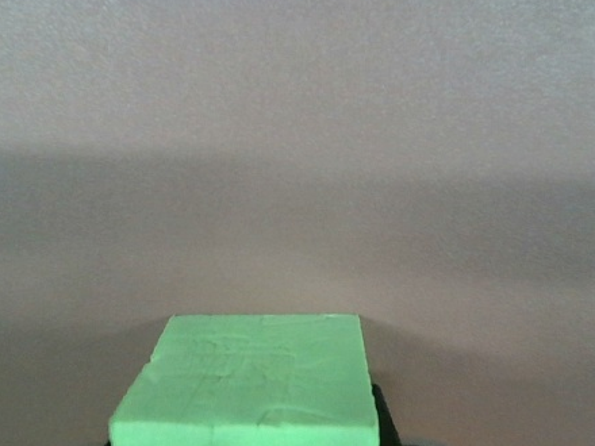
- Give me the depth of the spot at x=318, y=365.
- 13.1 centimeters
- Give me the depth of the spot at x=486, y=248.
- 16.0 centimeters
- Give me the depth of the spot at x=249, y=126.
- 15.5 centimeters
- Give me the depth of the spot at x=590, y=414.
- 17.2 centimeters
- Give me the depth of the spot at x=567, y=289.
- 16.2 centimeters
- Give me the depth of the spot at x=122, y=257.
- 16.7 centimeters
